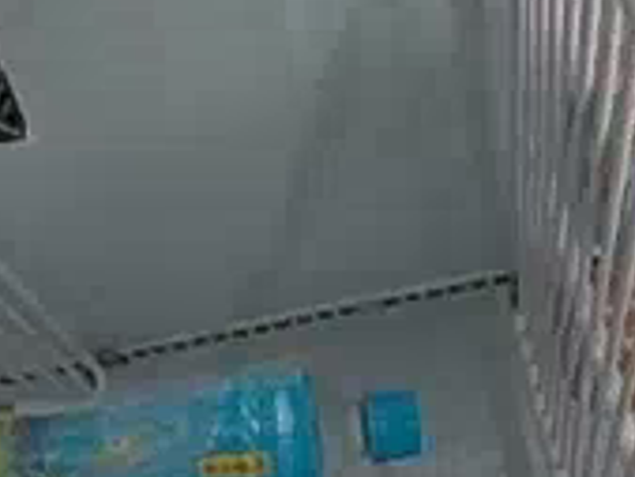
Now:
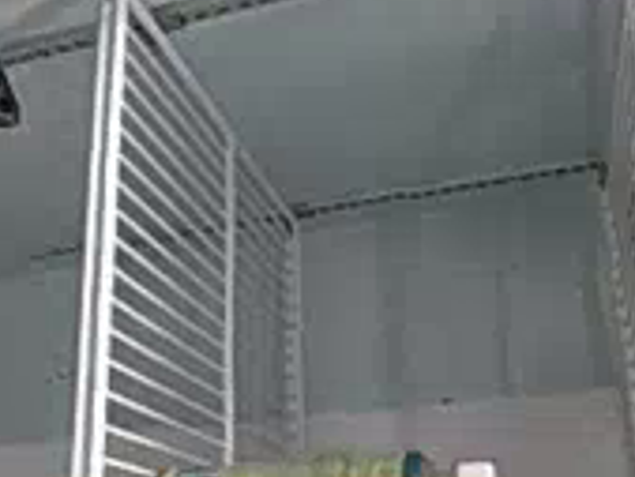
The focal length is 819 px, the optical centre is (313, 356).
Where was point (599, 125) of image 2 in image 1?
[500, 217]
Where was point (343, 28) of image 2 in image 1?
[98, 41]
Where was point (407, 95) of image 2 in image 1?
[222, 166]
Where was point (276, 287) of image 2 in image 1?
hidden
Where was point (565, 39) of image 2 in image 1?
[438, 67]
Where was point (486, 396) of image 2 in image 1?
out of view
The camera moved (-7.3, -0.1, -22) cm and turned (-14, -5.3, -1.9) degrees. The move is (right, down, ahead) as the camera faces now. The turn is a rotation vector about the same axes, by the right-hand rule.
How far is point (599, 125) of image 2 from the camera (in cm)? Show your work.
Same point in image 1: (500, 217)
Lens distortion: small
With the camera's turn undone = (500, 217) rotated by (14, 5.3, 1.9) degrees = (608, -1)
Shift in y = -1 − 125 = -126 px
Pixels from centre = -1 − 356 = -357 px
Depth = (focal length × move down − pixels from centre × move ahead) ÷ shift = (819 × (-0.1) − (-357) × (-22)) ÷ (-126) = (-81.9 − 7854) ÷ (-126) = -7935.9 ÷ (-126) = 63.0 cm
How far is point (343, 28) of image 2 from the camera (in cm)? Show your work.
Same point in image 1: (98, 41)
Lens distortion: small
With the camera's turn undone = (98, 41) rotated by (14, 5.3, 1.9) degrees = (169, -215)
Shift in y = -215 − 28 = -243 px
Pixels from centre = -215 − 356 = -571 px
Depth = (focal length × move down − pixels from centre × move ahead) ÷ shift = (819 × (-0.1) − (-571) × (-22)) ÷ (-243) = (-81.9 − 12562) ÷ (-243) = -12643.9 ÷ (-243) = 52.0 cm
